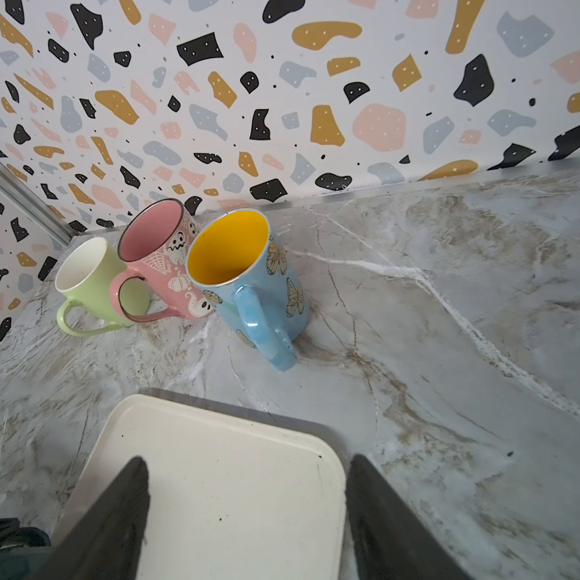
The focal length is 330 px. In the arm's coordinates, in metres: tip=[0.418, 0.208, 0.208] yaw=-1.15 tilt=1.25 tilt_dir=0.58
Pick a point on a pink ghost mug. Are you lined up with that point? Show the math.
Pink ghost mug: pixel (166, 216)
Going straight down, the gripper lands at: (364, 548)
Error right in the picture ≈ -0.137 m
Error up in the picture ≈ 0.292 m
Picture right, in the arm's axes = (cos(yaw), sin(yaw)) = (cos(-1.15), sin(-1.15)) = (0.408, -0.913)
Picture up, in the arm's axes = (-sin(yaw), cos(yaw)) = (0.913, 0.408)
Move = error right · picture right + error up · picture up = -0.137 · (0.408, -0.913) + 0.292 · (0.913, 0.408) = (0.211, 0.244) m
New position = tip + move = (0.418, 0.208) + (0.211, 0.244) = (0.629, 0.452) m
Length of the move = √(0.211² + 0.244²) = 0.323 m
Lined up (within 0.02 m)? 0.323 ≥ 0.02, so no
